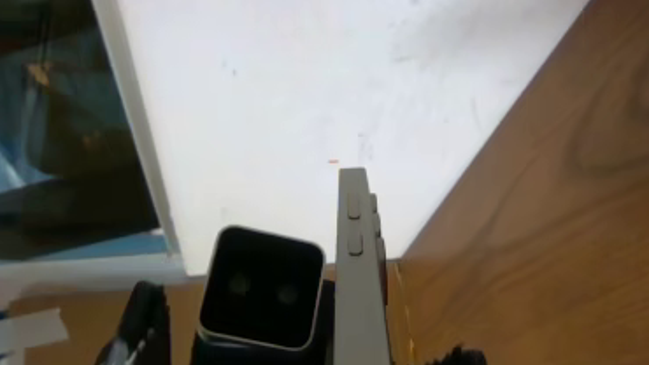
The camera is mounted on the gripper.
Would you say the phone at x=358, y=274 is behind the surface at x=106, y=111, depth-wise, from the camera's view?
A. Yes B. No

B. No

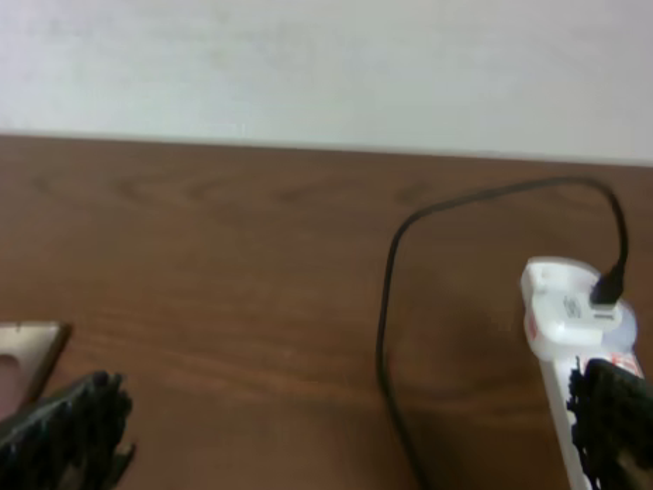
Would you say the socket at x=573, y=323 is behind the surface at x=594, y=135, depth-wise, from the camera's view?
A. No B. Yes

A. No

